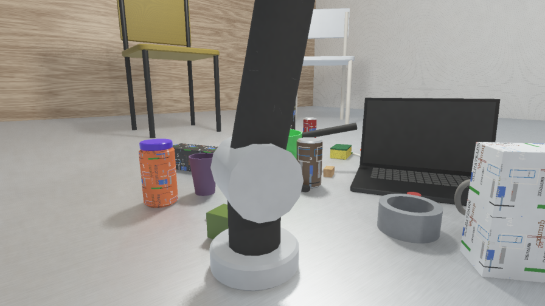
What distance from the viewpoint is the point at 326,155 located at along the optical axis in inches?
43.71

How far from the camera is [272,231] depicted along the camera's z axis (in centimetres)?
38.7

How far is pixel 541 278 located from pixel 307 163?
456mm

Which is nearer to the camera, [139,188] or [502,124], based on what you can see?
[139,188]

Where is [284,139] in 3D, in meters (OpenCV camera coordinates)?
(0.015, -0.016, 0.371)

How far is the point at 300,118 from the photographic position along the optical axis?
2.532m

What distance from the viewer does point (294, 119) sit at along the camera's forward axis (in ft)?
3.836

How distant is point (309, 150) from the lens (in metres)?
0.720

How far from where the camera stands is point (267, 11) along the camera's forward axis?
1.105 feet

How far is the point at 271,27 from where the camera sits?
33.7cm

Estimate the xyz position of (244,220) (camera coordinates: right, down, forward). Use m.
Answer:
(-0.035, 0.085, 0.372)

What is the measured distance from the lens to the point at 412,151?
869mm

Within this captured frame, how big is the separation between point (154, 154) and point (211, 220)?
0.681 ft

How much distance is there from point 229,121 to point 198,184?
165.3 cm

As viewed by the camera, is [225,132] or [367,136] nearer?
[367,136]

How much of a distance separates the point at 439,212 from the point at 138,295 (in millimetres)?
461

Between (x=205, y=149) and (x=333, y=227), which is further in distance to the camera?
(x=205, y=149)
